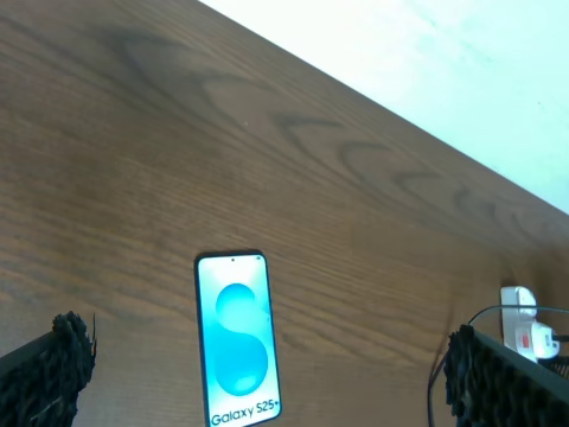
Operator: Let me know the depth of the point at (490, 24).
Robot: 42.9 centimetres
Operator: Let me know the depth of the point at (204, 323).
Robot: 34.9 centimetres
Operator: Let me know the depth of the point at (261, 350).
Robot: 37.1 centimetres
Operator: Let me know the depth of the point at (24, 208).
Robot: 29.5 centimetres
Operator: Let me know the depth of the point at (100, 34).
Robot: 36.0 centimetres
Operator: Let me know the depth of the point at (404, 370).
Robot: 48.2 centimetres
